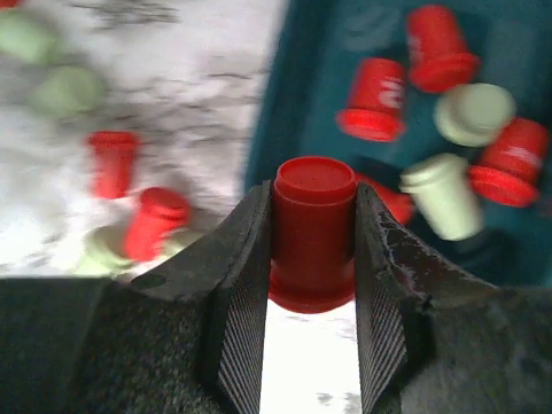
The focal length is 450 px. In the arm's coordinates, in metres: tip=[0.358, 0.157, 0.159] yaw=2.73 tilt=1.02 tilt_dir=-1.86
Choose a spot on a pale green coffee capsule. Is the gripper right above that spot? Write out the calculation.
Pale green coffee capsule: at (15, 32)
Where the gripper would land: (303, 198)
Error right in the image ≈ -0.233 m
Error up in the image ≈ 0.118 m
Image right, in the arm's axes = (cos(yaw), sin(yaw)) = (cos(2.73), sin(2.73)) = (-0.916, 0.400)
Image up, in the arm's axes = (-sin(yaw), cos(yaw)) = (-0.400, -0.916)
Move = error right × image right + error up × image up = -0.233 × (-0.916, 0.400) + 0.118 × (-0.400, -0.916) = (0.166, -0.201) m
New position = tip + move = (0.358, 0.157) + (0.166, -0.201) = (0.524, -0.044) m
Length of the move = √(0.166² + (-0.201)²) = 0.261 m
Lined up (within 0.02 m)? 0.261 ≥ 0.02, so no
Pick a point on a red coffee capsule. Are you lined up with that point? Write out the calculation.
Red coffee capsule: at (372, 115)
Where the gripper would land: (303, 198)
Error right in the image ≈ 0.015 m
Error up in the image ≈ 0.048 m
Image right, in the arm's axes = (cos(yaw), sin(yaw)) = (cos(2.73), sin(2.73)) = (-0.916, 0.400)
Image up, in the arm's axes = (-sin(yaw), cos(yaw)) = (-0.400, -0.916)
Move = error right × image right + error up × image up = 0.015 × (-0.916, 0.400) + 0.048 × (-0.400, -0.916) = (-0.033, -0.038) m
New position = tip + move = (0.358, 0.157) + (-0.033, -0.038) = (0.325, 0.119) m
Length of the move = √((-0.033)² + (-0.038)²) = 0.050 m
Lined up (within 0.02 m)? 0.050 ≥ 0.02, so no
